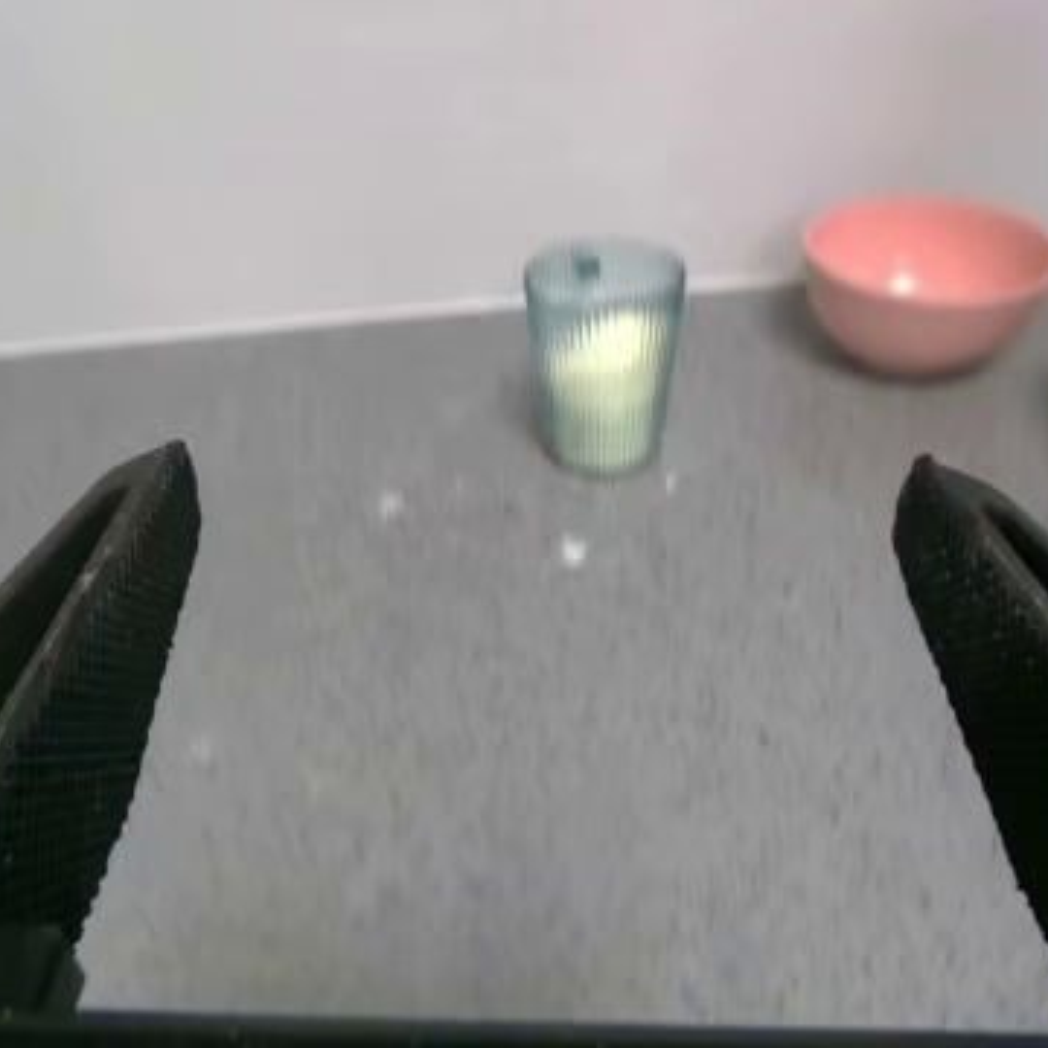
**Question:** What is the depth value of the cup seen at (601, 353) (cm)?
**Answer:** 48.3 centimetres

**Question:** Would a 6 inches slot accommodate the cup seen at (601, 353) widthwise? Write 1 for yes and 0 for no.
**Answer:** 1

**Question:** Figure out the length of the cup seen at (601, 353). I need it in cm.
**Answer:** 12.9 centimetres

